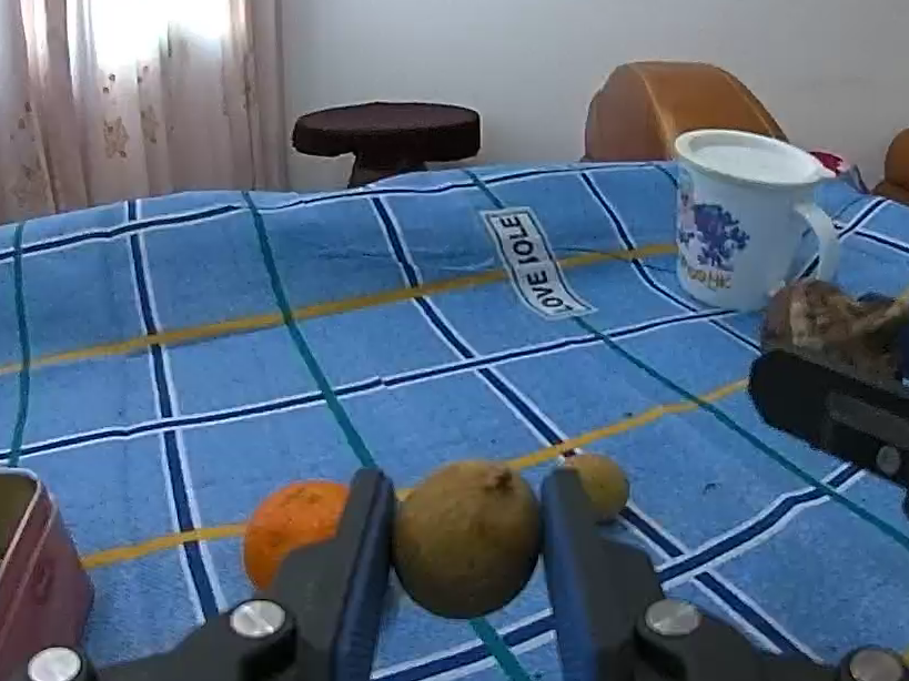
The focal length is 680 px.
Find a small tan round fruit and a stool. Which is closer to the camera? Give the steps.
Small tan round fruit: at (470, 524), depth ≈ 10.7 cm
Stool: at (395, 139), depth ≈ 198.9 cm
Depths: 10.7 < 198.9
Closer: small tan round fruit
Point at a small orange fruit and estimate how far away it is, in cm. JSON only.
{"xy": [303, 514], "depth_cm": 19.5}
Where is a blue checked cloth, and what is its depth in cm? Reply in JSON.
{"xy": [118, 354], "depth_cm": 33.5}
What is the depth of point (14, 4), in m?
1.014
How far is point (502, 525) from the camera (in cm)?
10.8
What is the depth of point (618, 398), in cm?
31.0
